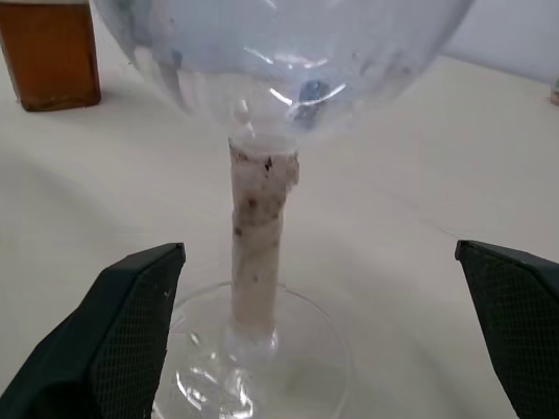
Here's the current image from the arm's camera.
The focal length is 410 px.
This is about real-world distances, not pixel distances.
(1) how far away is the spot at (17, 178) from the spot at (244, 380)
No need to be exact. Spell it out.
Solution: seven inches
(2) how far away is the spot at (204, 408) from the spot at (208, 333)
No need to be exact. Spell it out.
Solution: one inch
(3) how far away is the spot at (315, 403) from the spot at (238, 280)
No need to be exact. Spell it out.
Solution: two inches
(4) depth from camera for the spot at (17, 178)
No need to be exact. Spell it out.
Solution: nine inches
(5) What's the camera depth reading for the spot at (204, 408)? No need to be exact. Spell it out.
Solution: five inches
